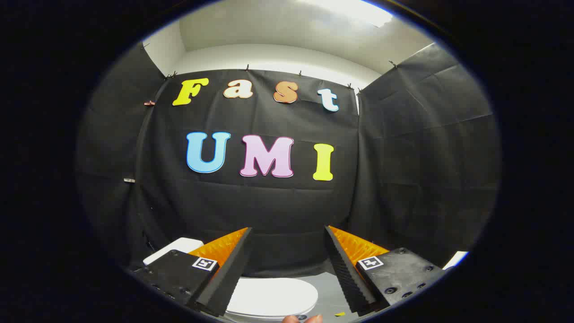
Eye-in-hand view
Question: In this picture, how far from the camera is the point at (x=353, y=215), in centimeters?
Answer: ~104.9 cm

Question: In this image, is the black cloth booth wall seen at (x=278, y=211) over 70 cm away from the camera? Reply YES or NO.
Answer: YES

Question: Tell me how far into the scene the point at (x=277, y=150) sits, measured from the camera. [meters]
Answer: ~0.964 m

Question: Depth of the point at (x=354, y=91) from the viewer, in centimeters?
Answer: ~132.4 cm

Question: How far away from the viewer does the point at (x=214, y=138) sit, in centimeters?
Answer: ~86.7 cm

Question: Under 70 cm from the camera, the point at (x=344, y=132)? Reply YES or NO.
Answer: NO

